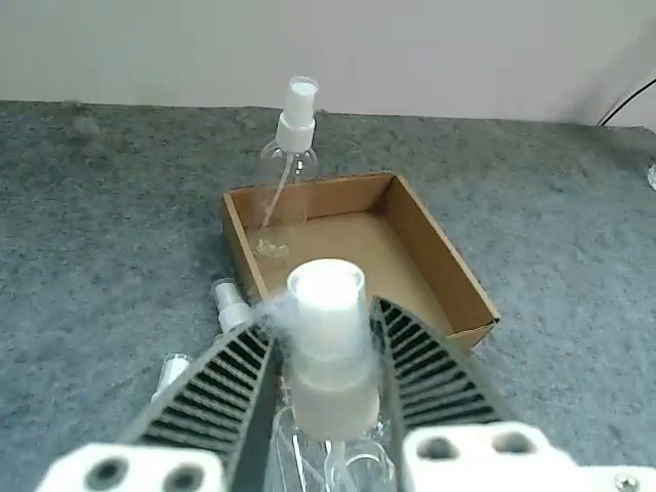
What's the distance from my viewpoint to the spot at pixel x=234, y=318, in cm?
approx. 28.9cm
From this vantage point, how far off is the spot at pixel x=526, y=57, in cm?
approx. 52.8cm
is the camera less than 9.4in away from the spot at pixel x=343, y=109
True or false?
false
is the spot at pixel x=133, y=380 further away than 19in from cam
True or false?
false
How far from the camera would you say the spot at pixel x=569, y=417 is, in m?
approx. 0.319m
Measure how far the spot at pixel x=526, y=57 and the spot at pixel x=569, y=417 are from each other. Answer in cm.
approx. 39.6cm
